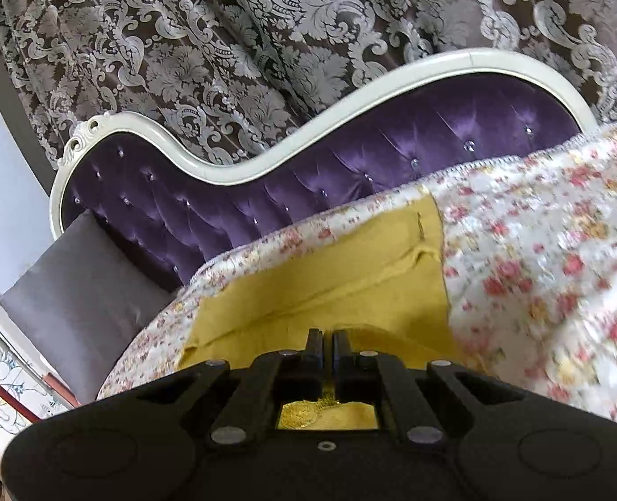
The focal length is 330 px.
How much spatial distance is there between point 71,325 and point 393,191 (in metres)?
0.750

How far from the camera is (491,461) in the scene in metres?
0.042

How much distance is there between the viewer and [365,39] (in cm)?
45.6

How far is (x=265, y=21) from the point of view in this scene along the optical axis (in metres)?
0.489

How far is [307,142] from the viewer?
2.029 feet

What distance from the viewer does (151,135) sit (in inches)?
29.87

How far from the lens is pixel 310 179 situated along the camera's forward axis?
0.624m

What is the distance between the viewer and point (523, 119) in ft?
1.314

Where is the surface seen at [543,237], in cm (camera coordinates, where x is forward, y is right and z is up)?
(29.7, 25.5, 1.7)

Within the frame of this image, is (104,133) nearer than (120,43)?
No

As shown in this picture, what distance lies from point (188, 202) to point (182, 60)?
13.78 inches

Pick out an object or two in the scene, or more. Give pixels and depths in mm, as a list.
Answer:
- purple tufted backrest (325, 174): 604 mm
- yellow cloth (333, 277): 438 mm

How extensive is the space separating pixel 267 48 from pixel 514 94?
47.2cm

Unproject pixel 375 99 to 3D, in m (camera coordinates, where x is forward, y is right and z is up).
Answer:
(0.517, 0.111, 0.258)

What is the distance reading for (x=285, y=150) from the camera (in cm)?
65.3

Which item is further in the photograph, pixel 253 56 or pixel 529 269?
pixel 253 56

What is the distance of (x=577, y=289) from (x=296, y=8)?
540 millimetres

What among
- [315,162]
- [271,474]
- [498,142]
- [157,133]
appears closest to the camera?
[271,474]
